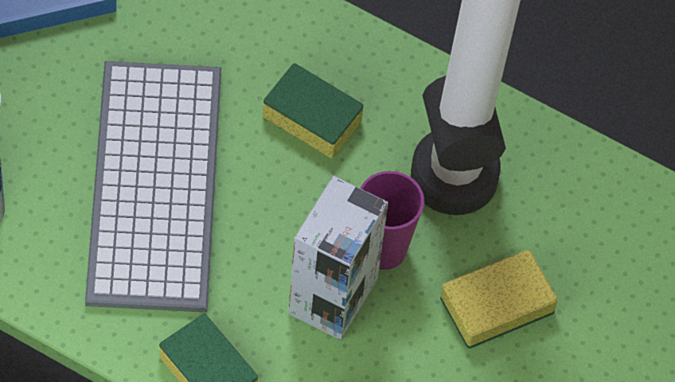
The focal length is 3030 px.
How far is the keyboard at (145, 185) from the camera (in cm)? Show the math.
True span ~ 12.8 cm
Edge pixels: (95, 183), (213, 190)
Apparent span = sqrt((213 - 95)**2 + (190 - 183)**2) = 118 px
Depth = focal length * true span / apparent span = 3030 * 12.8 / 118 = 328.7 cm
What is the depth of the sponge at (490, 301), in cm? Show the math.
True span ~ 11.0 cm
Edge pixels: (452, 318), (546, 279)
Apparent span = sqrt((546 - 452)**2 + (318 - 279)**2) = 102 px
Depth = focal length * true span / apparent span = 3030 * 11.0 / 102 = 326.8 cm
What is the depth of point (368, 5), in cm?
426.4
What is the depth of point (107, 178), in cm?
328.3
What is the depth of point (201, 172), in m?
3.293
